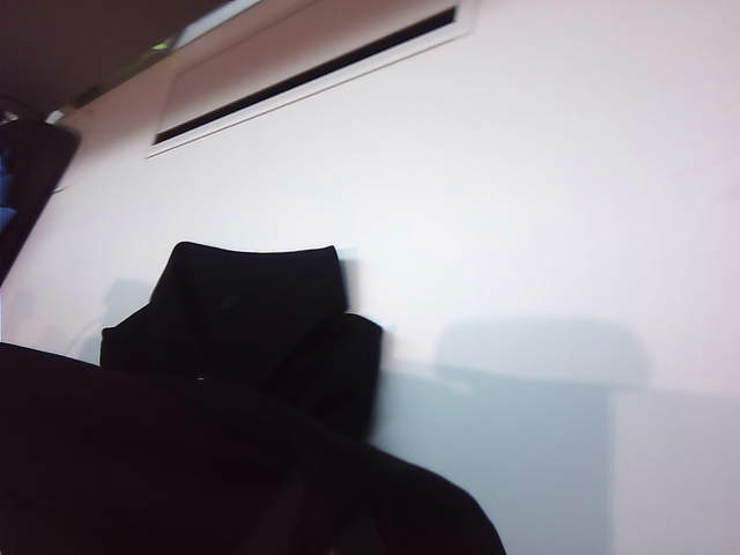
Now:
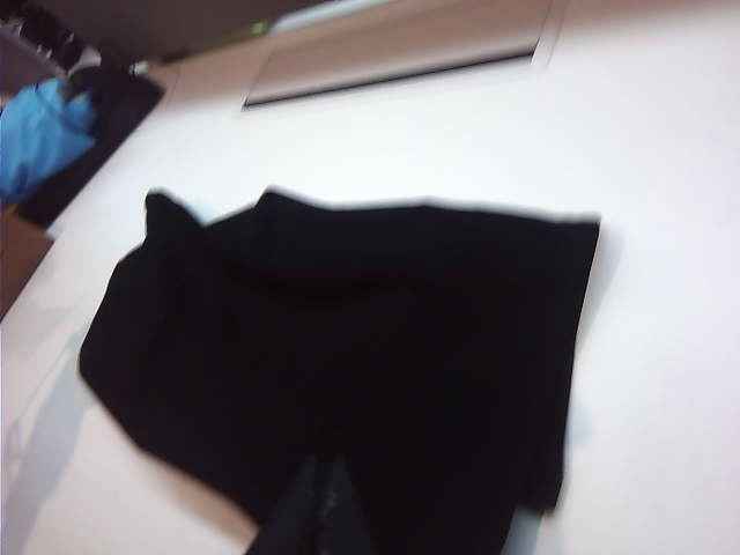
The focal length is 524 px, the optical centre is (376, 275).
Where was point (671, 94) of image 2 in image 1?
[633, 37]
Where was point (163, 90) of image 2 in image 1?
[79, 137]
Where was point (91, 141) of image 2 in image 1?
[12, 211]
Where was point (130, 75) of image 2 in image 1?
[44, 127]
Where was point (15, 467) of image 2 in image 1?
out of view
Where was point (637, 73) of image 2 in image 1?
[585, 17]
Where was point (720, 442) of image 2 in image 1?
out of view
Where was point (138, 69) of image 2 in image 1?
[51, 118]
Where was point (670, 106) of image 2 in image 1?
[635, 54]
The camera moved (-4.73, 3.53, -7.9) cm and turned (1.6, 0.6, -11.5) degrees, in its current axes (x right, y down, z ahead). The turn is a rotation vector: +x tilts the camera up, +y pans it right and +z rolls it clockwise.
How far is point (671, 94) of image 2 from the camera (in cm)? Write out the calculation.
Same point in image 1: (633, 37)
Lens distortion: small
With the camera's turn undone = (633, 37) rotated by (-1.6, -0.6, 11.5) degrees = (664, 110)
Parallax in y = 110 - 94 = 16 px
Pixels from centre = 110 - 275 = -165 px
Depth = (focal length * move down - pixels from centre * move ahead) / parallax = (524 * 3.53 - (-165) * (-7.9)) / 16 = (1849.72 - 1303.5) / 16 = 546.22 / 16 = 34.1 cm
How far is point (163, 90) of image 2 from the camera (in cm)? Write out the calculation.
Same point in image 1: (79, 137)
Lens distortion: small
With the camera's turn undone = (79, 137) rotated by (-1.6, -0.6, 11.5) degrees = (106, 95)
Parallax in x = 106 - 163 = -57 px
Pixels from centre = 106 - 376 = -270 px
Depth = (focal length * move right - pixels from centre * move ahead) / parallax = (524 * (-4.73) - (-270) * (-7.9)) / (-57) = (-2478.52 - 2133) / (-57) = -4611.52 / (-57) = 80.9 cm
